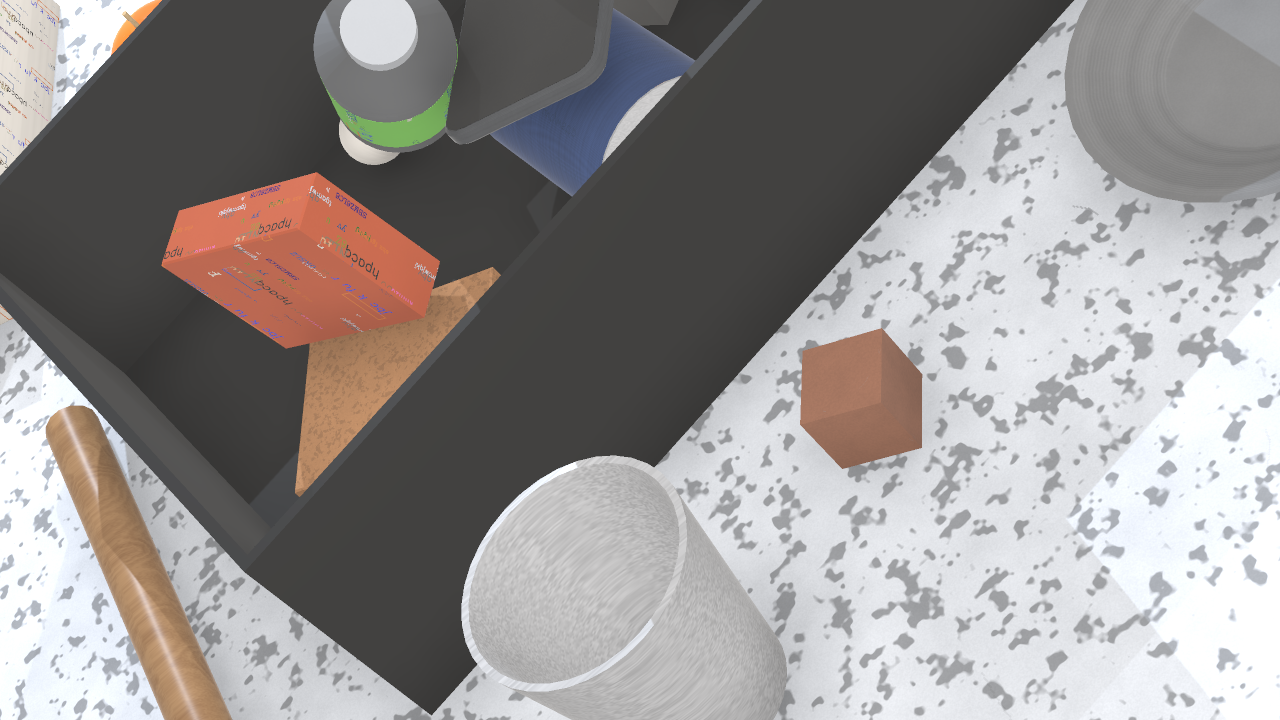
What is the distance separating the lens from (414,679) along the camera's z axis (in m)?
1.12

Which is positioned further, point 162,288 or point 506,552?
point 162,288

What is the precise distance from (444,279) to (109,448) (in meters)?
0.17

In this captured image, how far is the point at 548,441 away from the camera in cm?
110.2

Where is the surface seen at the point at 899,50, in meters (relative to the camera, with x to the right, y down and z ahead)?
(0.099, -0.118, 1.113)

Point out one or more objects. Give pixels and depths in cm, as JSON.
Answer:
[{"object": "cup", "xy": [600, 593], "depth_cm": 106.0}, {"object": "block", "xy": [861, 399], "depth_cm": 105.5}]

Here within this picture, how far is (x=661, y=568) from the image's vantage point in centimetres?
105.9

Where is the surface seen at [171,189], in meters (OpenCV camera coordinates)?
(-0.211, -0.077, 1.313)

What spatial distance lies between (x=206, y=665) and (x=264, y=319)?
0.15 meters

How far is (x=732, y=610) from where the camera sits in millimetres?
1008

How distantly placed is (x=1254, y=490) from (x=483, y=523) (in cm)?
29.2

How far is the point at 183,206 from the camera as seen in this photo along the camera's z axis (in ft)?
4.33

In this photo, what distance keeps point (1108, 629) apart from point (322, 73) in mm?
401

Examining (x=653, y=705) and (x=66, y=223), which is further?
(x=66, y=223)

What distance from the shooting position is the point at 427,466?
1.07 metres

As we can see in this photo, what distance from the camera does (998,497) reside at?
3.416 feet

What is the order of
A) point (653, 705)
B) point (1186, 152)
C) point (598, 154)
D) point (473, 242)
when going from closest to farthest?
point (653, 705) < point (1186, 152) < point (598, 154) < point (473, 242)

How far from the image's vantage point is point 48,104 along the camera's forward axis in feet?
4.91
